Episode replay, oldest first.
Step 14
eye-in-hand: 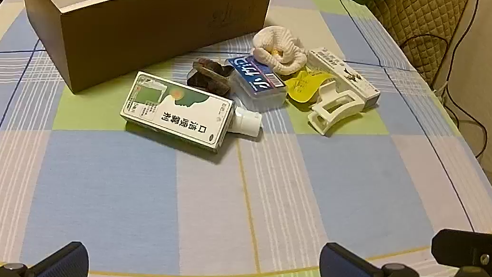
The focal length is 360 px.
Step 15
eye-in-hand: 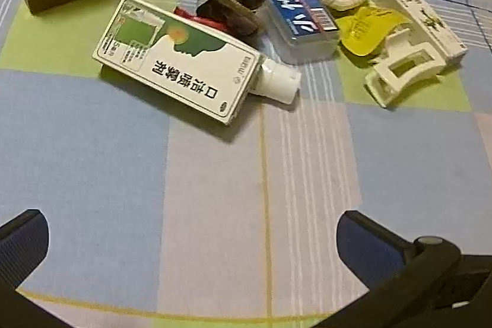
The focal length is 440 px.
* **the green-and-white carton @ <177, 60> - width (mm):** 58
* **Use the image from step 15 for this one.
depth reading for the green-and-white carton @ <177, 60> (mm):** 314
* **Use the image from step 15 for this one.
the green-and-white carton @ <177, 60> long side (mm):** 116
